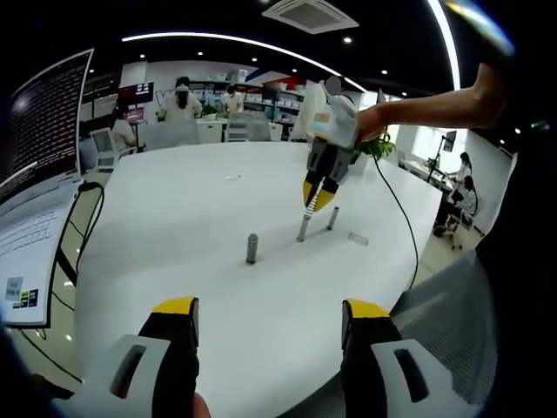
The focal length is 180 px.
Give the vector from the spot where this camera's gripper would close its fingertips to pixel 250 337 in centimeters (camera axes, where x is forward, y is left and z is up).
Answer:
(8.1, 3.3, -9.4)

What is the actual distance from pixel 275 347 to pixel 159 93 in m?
5.959

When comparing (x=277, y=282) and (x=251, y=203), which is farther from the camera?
(x=251, y=203)

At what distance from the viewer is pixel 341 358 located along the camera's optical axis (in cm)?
17.6

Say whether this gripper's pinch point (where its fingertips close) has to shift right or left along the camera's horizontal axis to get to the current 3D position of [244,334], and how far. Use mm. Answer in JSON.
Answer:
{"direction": "left", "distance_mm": 40}

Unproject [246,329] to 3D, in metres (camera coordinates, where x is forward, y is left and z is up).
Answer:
(0.205, 0.035, -0.146)

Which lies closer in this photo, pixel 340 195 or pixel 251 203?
pixel 251 203

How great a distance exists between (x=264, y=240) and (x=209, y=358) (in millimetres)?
241

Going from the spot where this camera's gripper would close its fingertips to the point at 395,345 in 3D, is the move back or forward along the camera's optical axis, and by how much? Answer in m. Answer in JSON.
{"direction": "back", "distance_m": 0.064}

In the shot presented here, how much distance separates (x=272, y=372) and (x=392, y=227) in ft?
1.675

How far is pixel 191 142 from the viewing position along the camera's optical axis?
3.946ft

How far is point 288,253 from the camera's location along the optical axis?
340mm

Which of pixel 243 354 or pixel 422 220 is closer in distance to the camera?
pixel 243 354

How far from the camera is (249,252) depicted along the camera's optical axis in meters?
0.292

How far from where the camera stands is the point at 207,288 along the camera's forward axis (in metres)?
0.248

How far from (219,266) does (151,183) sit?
43.2 centimetres

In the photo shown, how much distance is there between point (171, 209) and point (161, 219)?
4.8cm

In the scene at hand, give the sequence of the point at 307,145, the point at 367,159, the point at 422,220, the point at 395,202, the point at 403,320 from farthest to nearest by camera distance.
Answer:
the point at 307,145
the point at 367,159
the point at 395,202
the point at 422,220
the point at 403,320

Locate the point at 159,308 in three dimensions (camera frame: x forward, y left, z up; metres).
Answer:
(0.078, 0.063, -0.050)

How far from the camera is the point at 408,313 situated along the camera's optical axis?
222mm

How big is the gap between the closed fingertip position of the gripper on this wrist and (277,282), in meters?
0.170

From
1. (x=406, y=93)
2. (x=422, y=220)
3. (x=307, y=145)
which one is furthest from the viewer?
(x=406, y=93)

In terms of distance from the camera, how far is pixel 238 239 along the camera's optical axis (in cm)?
35.5

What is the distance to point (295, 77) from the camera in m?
4.978

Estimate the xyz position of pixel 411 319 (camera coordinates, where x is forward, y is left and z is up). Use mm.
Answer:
(206, -228, -170)

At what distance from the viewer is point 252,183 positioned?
592mm

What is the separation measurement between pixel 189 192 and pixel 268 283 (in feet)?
1.189
